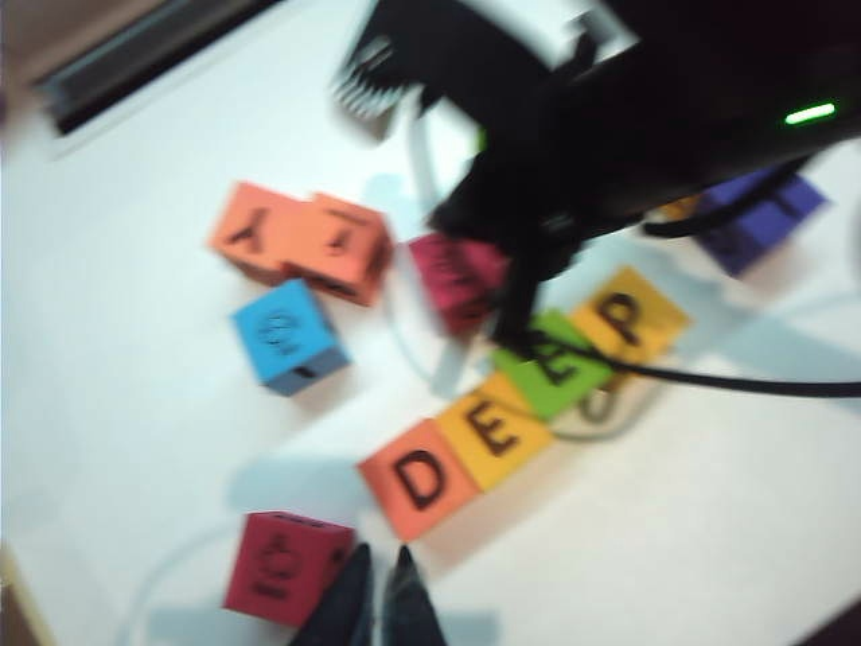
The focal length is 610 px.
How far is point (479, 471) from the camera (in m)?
0.336
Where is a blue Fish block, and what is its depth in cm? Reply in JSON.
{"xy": [291, 342], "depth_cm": 36.7}
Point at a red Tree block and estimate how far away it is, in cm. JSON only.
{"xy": [291, 555], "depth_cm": 33.4}
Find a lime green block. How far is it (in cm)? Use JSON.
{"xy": [554, 386], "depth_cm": 34.3}
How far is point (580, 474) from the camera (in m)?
0.378
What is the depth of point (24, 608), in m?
0.384
